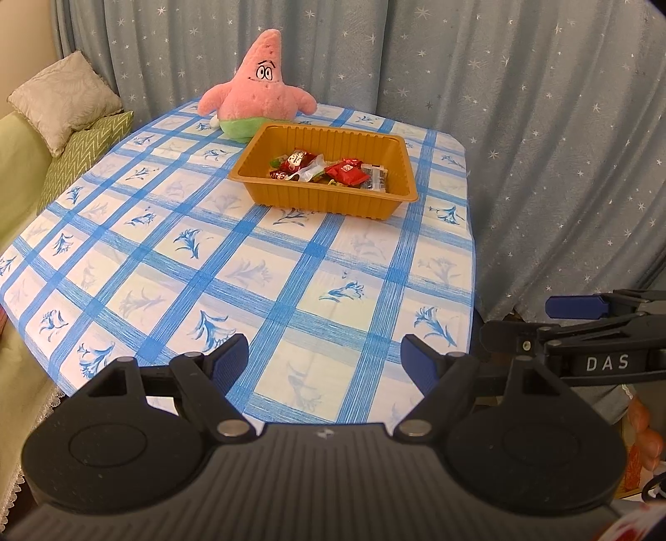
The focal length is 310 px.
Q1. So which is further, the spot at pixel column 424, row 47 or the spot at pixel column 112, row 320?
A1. spot at pixel column 424, row 47

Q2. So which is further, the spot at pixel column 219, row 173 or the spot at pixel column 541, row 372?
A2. spot at pixel column 219, row 173

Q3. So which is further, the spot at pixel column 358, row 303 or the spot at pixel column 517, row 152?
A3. spot at pixel column 517, row 152

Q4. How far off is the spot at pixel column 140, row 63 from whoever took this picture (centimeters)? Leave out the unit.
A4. 92.0

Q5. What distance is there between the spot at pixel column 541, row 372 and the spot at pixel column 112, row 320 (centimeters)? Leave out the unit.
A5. 42.7

